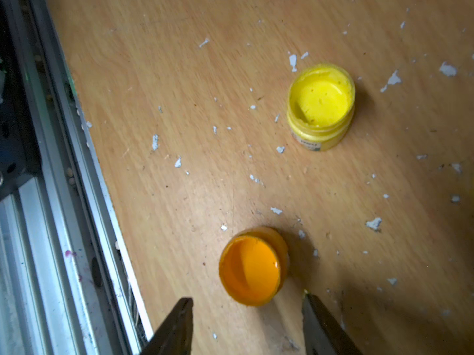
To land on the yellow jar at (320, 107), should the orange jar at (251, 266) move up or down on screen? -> Up.
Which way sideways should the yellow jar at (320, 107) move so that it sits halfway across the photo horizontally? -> Left.
